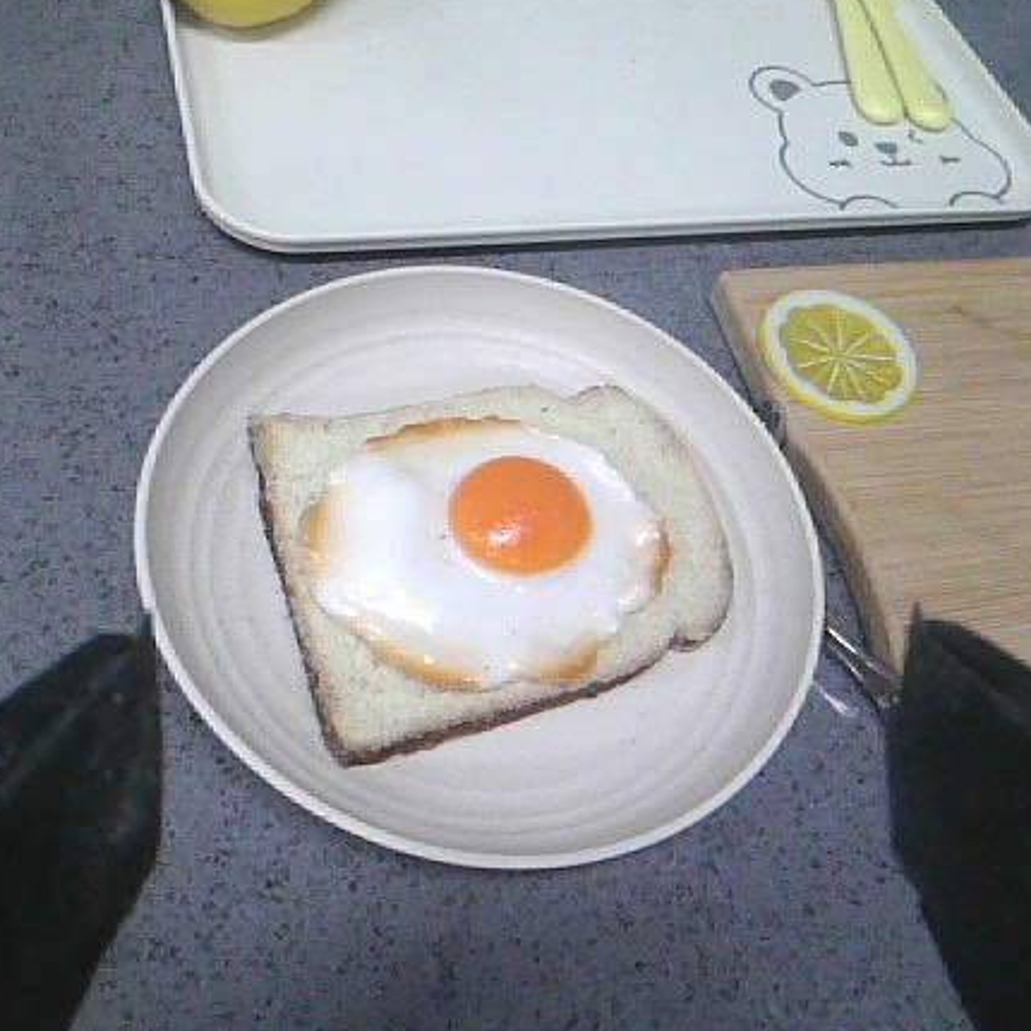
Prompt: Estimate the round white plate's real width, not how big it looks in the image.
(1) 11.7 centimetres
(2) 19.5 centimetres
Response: (2)

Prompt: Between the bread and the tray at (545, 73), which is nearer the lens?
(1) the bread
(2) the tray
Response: (1)

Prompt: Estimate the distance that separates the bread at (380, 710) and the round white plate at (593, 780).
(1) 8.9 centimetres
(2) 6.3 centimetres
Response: (2)

